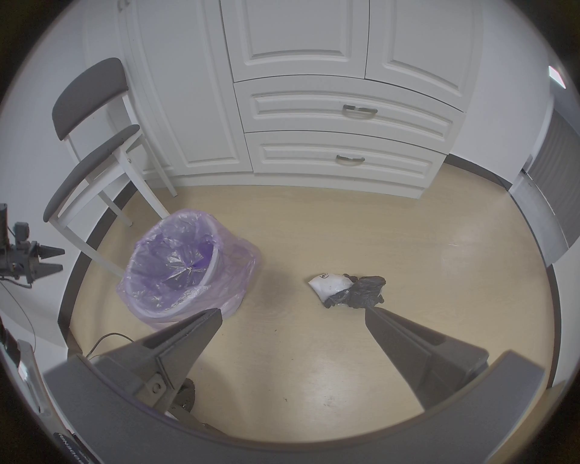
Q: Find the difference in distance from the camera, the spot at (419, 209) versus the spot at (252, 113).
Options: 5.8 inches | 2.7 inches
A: 5.8 inches
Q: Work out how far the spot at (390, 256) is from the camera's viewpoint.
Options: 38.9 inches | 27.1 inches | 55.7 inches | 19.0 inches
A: 19.0 inches
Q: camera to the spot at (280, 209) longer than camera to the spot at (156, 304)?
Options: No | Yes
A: Yes
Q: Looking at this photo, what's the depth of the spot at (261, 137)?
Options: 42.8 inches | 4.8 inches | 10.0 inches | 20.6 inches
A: 20.6 inches
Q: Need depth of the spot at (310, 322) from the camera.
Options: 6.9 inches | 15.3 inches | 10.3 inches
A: 15.3 inches
